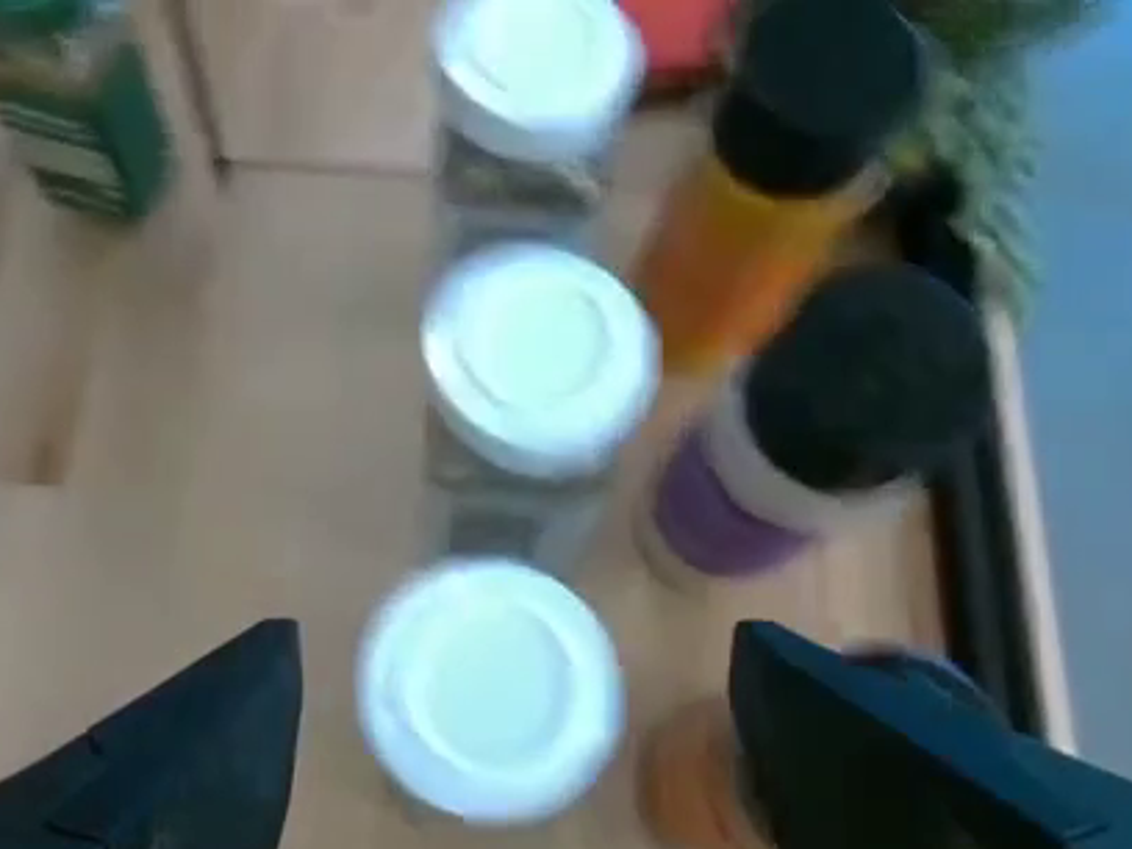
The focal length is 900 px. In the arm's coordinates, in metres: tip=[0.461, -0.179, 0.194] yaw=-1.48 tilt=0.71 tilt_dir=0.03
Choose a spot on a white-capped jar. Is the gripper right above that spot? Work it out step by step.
White-capped jar: pixel (495, 683)
Where the gripper would land: (495, 689)
Gap right in the picture ≈ 0.000 m
Gap up in the picture ≈ 0.001 m
Picture right, in the arm's axes = (cos(yaw), sin(yaw)) = (cos(-1.48), sin(-1.48)) = (0.091, -0.996)
Picture up, in the arm's axes = (-sin(yaw), cos(yaw)) = (0.996, 0.091)
Move = gap right × picture right + gap up × picture up = 0.000 × (0.091, -0.996) + 0.001 × (0.996, 0.091) = (0.001, 0.000) m
Target = tip + move = (0.461, -0.179) + (0.001, 0.000) = (0.462, -0.179) m
Distance to move = √(0.001² + 0.000²) = 0.001 m
Lined up (within 0.02 m)? 0.001 < 0.02, so yes
